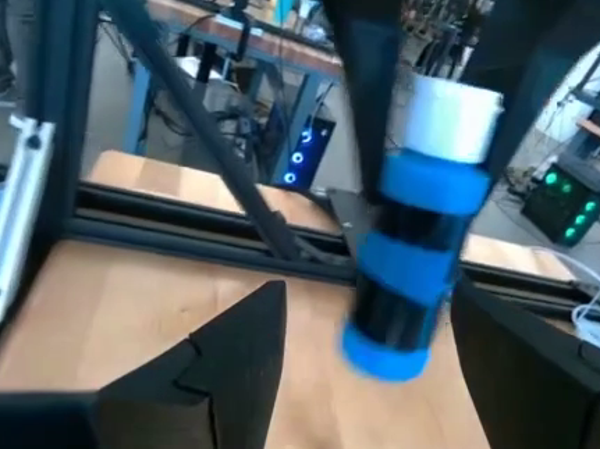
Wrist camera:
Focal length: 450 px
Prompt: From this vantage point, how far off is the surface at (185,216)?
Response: roughly 47.9 cm

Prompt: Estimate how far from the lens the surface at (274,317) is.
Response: roughly 9.0 cm

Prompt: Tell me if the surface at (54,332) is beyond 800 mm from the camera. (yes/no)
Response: no

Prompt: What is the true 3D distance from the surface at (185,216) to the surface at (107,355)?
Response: roughly 17.8 cm

